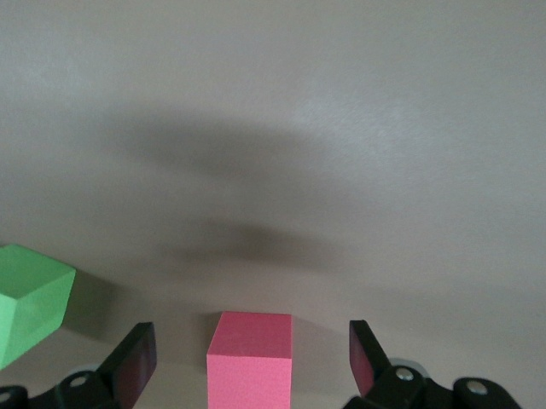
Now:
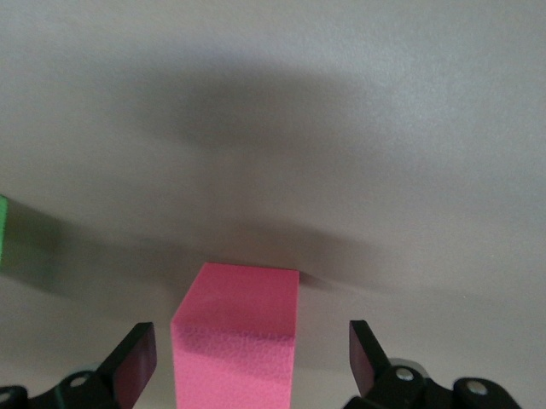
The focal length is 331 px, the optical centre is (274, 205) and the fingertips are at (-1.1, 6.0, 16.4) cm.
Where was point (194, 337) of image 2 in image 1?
[222, 365]
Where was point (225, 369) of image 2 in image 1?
[244, 388]
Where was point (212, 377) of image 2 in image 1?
[235, 394]
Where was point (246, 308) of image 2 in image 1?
[257, 343]
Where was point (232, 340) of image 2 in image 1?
[248, 365]
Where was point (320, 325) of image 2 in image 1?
[310, 356]
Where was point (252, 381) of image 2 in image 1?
[263, 395]
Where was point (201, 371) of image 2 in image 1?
[227, 390]
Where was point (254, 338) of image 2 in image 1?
[264, 363]
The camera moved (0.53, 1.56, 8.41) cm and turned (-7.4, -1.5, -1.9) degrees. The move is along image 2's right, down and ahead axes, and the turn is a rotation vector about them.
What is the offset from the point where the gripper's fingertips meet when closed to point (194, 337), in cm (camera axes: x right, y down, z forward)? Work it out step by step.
Match in image 1: (222, 365)
Lens distortion: small
With the camera's turn undone = (222, 365) rotated by (7.4, 1.5, 1.9) degrees = (229, 313)
Shift in x = 229 - 194 = 35 px
Pixels from centre = 229 - 274 = -45 px
Depth = (focal length * move right - pixels from centre * move ahead) / shift = (331 * 0.53 - (-45) * 8.41) / 35 = (175.43 - (-378.45)) / 35 = 553.88 / 35 = 15.8 cm
Right of the camera = (x - centre x) * depth / focal length = (194 - 274) * 15.8 / 331 = -3.8 cm
Down from the camera = (y - centre y) * depth / focal length = (337 - 205) * 15.8 / 331 = 6.3 cm
From the fingertips = (right, down, depth) - fingertips = (-3.8, 6.3, 15.8) - (-1.1, 6.0, 16.4) = (-2.7, 0.3, -0.6) cm
If I closed now, would that point be between the fingertips? maybe
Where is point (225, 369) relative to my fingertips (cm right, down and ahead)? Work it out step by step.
Match in image 1: (244, 388)
Lens distortion: small
With the camera's turn undone = (244, 388) rotated by (7.4, 1.5, 1.9) degrees = (249, 334)
Shift in y = 334 - 369 = -35 px
Pixels from centre = 334 - 205 = 129 px
Depth = (focal length * move down - pixels from centre * move ahead) / shift = (331 * 1.56 - 129 * 8.41) / (-35) = (516.36 - 1084.89) / (-35) = -568.53 / (-35) = 16.2 cm
Right of the camera = (x - centre x) * depth / focal length = (225 - 274) * 16.2 / 331 = -2.4 cm
Down from the camera = (y - centre y) * depth / focal length = (369 - 205) * 16.2 / 331 = 8.0 cm
From the fingertips = (right, down, depth) - fingertips = (-2.4, 8.0, 16.2) - (-1.1, 6.0, 16.4) = (-1.3, 2.0, -0.2) cm
If I closed now, would that point be between the fingertips? no
